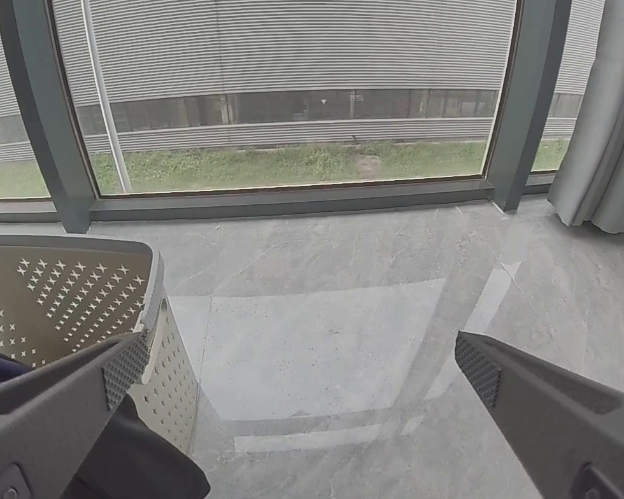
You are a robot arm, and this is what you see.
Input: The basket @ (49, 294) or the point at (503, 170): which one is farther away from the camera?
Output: Looking at the basket @ (49, 294) and the point at (503, 170), the one further back is the point at (503, 170).
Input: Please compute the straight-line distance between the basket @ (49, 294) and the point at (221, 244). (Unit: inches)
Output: The basket @ (49, 294) and the point at (221, 244) are 20.1 in apart.
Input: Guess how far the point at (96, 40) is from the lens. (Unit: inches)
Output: The distance between the lens and the point at (96, 40) is 27.5 in.
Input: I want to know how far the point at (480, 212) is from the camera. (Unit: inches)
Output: The distance between the camera and the point at (480, 212) comes out to 42.9 in.
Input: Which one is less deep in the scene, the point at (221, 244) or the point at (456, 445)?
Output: Between the point at (221, 244) and the point at (456, 445), the one that comes first in depth is the point at (456, 445).
